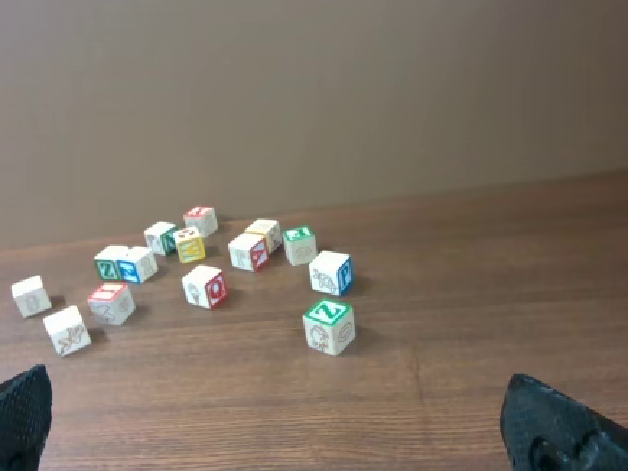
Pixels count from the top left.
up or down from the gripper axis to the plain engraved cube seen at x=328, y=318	down
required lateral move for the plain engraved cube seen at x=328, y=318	right
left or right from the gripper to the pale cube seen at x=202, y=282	left
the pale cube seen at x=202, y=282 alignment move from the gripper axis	7.4 cm to the left, 17.0 cm down
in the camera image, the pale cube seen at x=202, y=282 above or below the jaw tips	above
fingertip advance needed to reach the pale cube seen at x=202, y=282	31.9 cm
